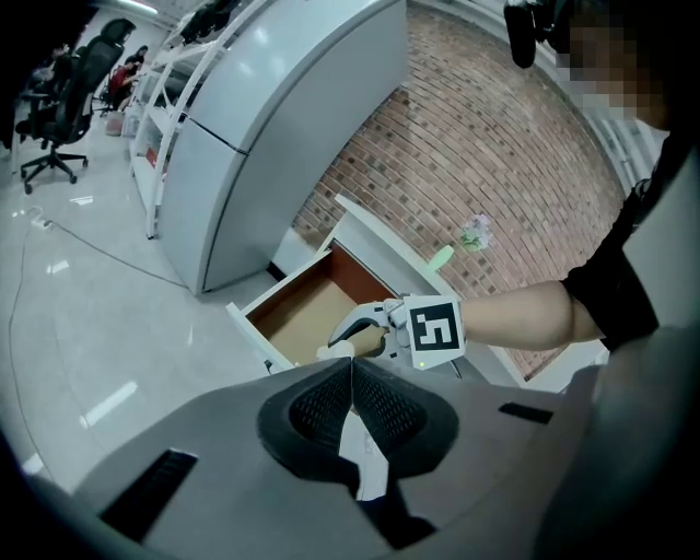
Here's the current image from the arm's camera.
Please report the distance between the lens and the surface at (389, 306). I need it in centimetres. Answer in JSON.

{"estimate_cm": 23.4}

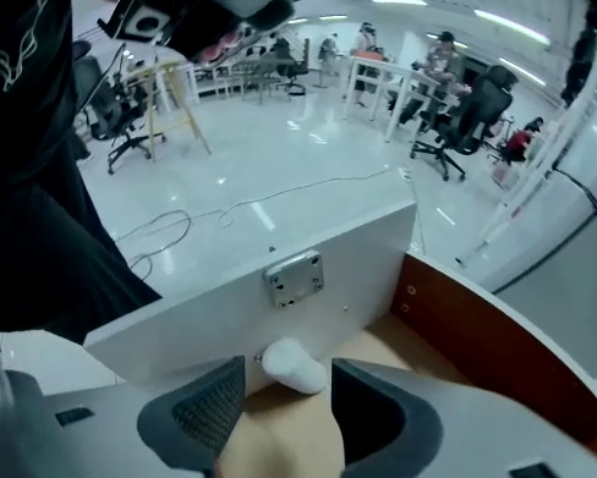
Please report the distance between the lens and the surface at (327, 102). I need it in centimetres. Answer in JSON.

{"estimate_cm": 247.4}

